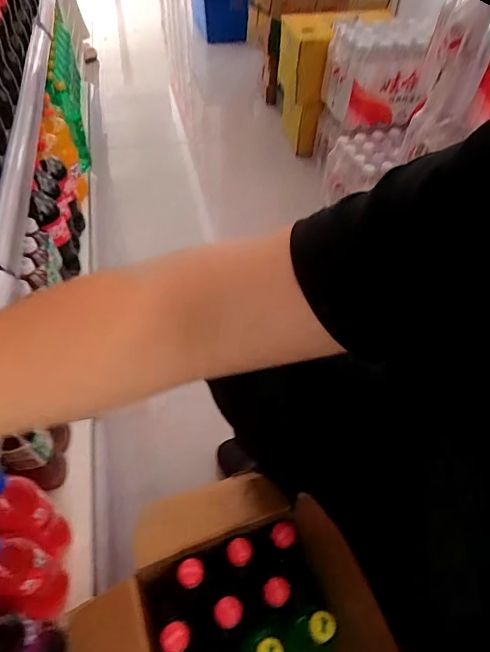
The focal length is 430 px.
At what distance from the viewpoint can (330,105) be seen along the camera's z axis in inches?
52.54

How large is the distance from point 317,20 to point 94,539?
5.099 ft

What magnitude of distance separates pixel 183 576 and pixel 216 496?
0.149 m

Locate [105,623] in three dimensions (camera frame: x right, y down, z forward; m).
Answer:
(-0.171, 0.365, 0.532)

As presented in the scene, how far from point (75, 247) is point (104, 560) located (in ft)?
2.191

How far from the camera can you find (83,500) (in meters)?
0.788

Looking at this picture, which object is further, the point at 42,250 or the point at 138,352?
the point at 42,250

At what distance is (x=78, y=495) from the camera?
78.4 centimetres

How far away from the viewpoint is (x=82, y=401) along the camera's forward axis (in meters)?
0.307

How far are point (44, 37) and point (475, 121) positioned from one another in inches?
39.23

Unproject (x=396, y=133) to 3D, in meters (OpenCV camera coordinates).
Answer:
(0.472, -0.601, 1.353)

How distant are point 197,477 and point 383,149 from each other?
1.018 meters

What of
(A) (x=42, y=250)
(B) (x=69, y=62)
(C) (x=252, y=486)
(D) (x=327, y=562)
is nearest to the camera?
(D) (x=327, y=562)

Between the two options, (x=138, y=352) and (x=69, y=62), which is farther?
(x=69, y=62)

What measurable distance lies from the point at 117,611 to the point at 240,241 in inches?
19.89

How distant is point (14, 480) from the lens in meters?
0.526

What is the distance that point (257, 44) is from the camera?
1678 mm

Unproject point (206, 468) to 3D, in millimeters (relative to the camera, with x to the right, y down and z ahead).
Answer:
(-78, 287, 872)

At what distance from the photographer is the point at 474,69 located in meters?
0.823

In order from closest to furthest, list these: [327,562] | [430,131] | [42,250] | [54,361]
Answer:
[54,361] → [327,562] → [42,250] → [430,131]

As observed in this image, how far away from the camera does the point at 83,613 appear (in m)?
0.534

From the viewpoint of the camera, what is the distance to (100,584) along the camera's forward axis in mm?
769

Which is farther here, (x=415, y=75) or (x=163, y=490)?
(x=415, y=75)
